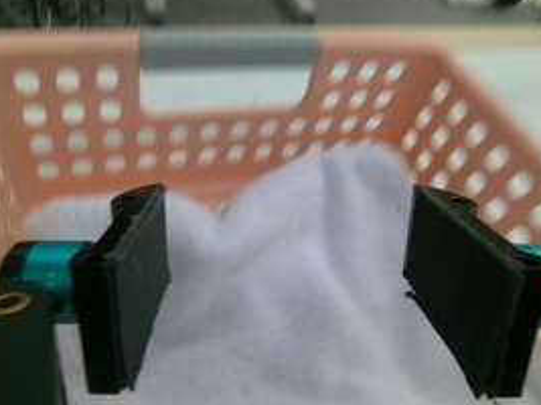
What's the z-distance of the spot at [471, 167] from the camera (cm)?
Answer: 20.3cm
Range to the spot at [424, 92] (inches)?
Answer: 8.7in
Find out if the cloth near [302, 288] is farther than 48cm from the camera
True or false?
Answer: False
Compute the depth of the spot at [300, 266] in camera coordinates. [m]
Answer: 0.204m
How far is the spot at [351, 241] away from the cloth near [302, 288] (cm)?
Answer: 3.9cm
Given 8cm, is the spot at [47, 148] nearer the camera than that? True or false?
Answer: False
